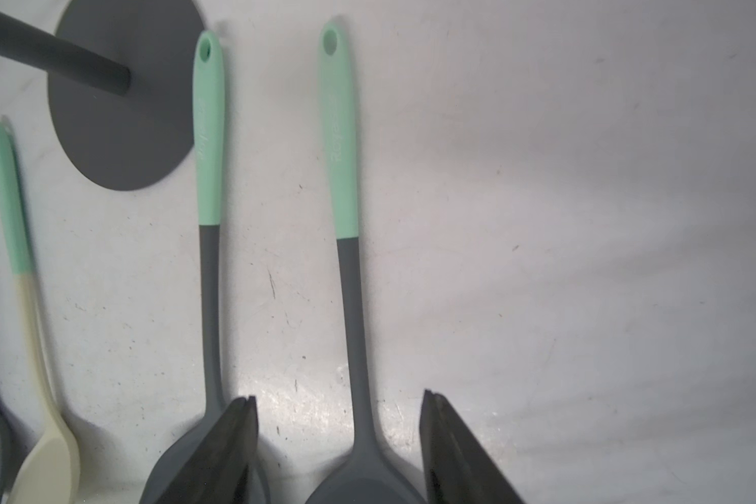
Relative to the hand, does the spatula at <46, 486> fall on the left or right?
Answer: left
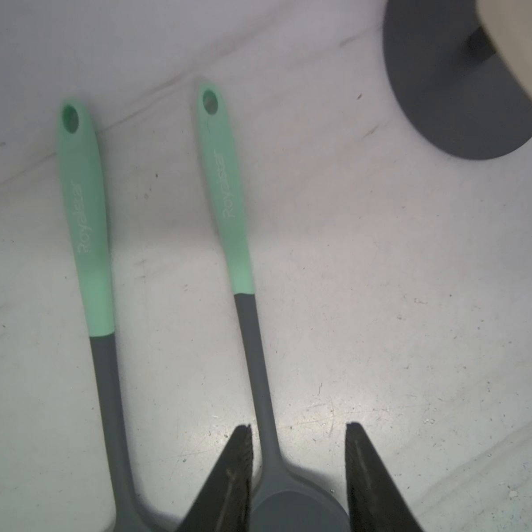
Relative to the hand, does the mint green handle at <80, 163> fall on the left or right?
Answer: left
